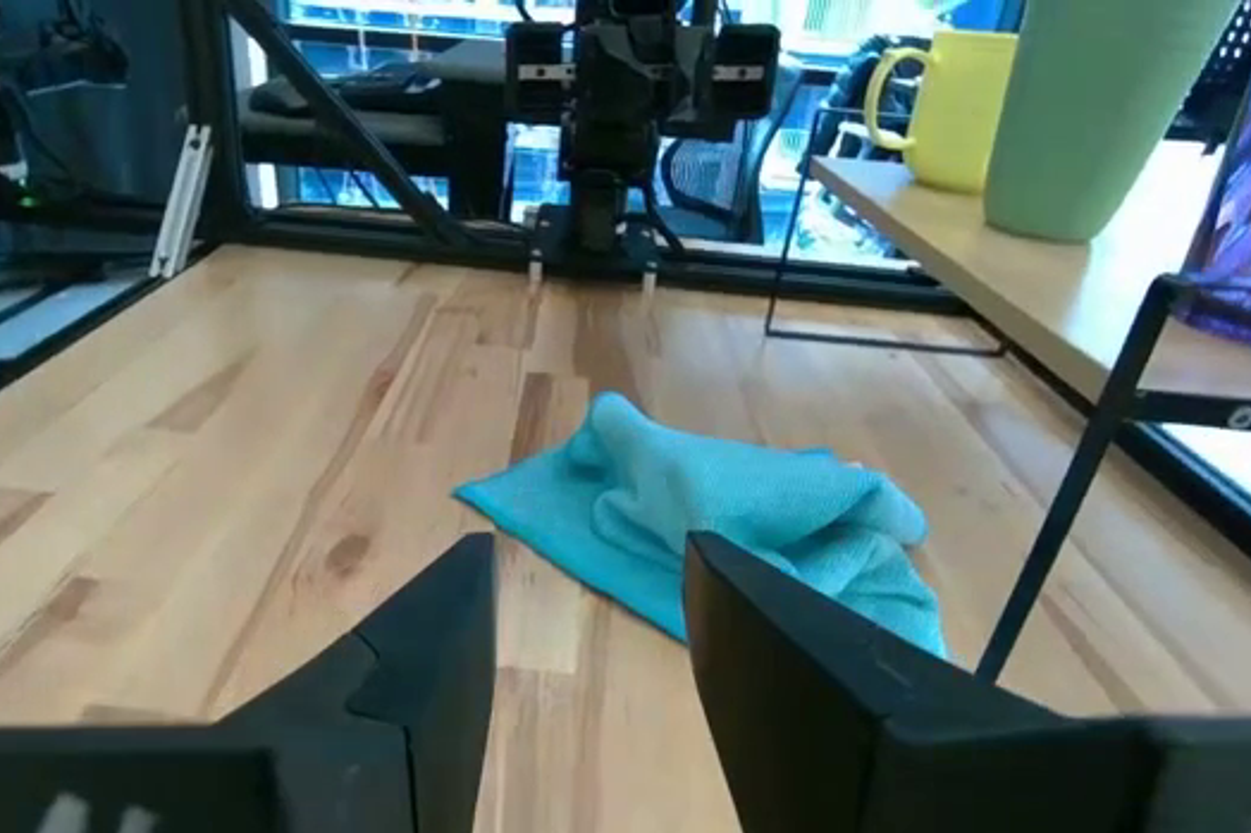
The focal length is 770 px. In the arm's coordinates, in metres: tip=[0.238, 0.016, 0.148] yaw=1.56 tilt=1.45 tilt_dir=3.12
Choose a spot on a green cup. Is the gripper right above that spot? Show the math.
Green cup: at (1111, 51)
Going straight down, the gripper lands: below the image
Gap right in the image ≈ 0.249 m
Gap up in the image ≈ 0.300 m
Image right, in the arm's axes = (cos(yaw), sin(yaw)) = (cos(1.56), sin(1.56)) = (0.011, 1.000)
Image up, in the arm's axes = (-sin(yaw), cos(yaw)) = (-1.000, 0.011)
Move = gap right × image right + gap up × image up = 0.249 × (0.011, 1.000) + 0.300 × (-1.000, 0.011) = (-0.297, 0.252) m
New position = tip + move = (0.238, 0.016) + (-0.297, 0.252) = (-0.059, 0.268) m
Distance to move = √((-0.297)² + 0.252²) = 0.390 m
Lined up (within 0.02 m)? 0.390 ≥ 0.02, so no
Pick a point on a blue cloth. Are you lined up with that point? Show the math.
Blue cloth: at (605, 500)
Going straight down, the gripper lands: below the image
Gap right in the image ≈ 0.039 m
Gap up in the image ≈ 0.231 m
Image right, in the arm's axes = (cos(yaw), sin(yaw)) = (cos(1.56), sin(1.56)) = (0.011, 1.000)
Image up, in the arm's axes = (-sin(yaw), cos(yaw)) = (-1.000, 0.011)
Move = gap right × image right + gap up × image up = 0.039 × (0.011, 1.000) + 0.231 × (-1.000, 0.011) = (-0.231, 0.042) m
New position = tip + move = (0.238, 0.016) + (-0.231, 0.042) = (0.007, 0.058) m
Distance to move = √((-0.231)² + 0.042²) = 0.235 m
Lined up (within 0.02 m)? 0.235 ≥ 0.02, so no
